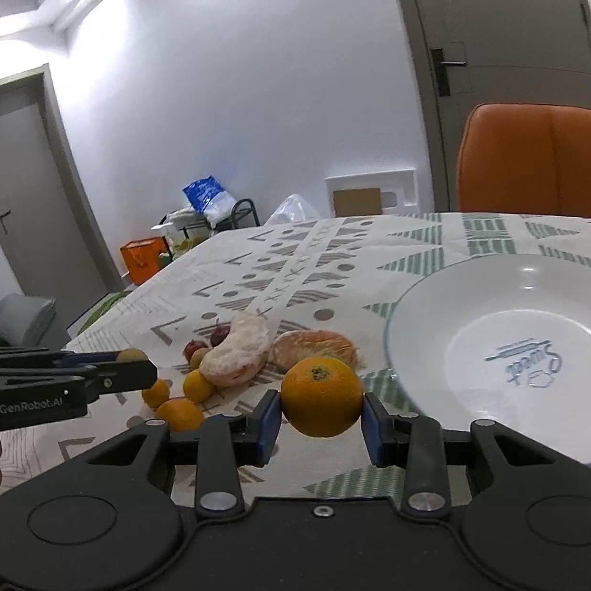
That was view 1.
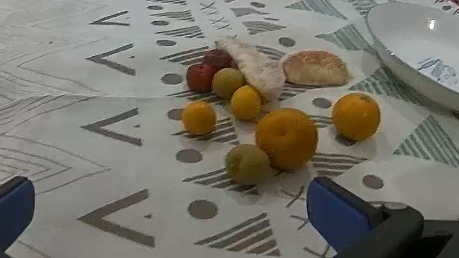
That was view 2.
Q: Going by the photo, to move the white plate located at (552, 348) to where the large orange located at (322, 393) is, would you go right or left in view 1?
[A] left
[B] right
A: A
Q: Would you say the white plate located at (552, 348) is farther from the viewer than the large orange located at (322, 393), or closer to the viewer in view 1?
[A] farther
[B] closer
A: A
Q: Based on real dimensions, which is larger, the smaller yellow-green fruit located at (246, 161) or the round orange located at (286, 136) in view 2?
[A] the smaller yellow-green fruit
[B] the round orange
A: B
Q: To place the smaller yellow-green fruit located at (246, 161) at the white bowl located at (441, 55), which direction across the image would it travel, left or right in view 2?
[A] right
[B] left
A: A
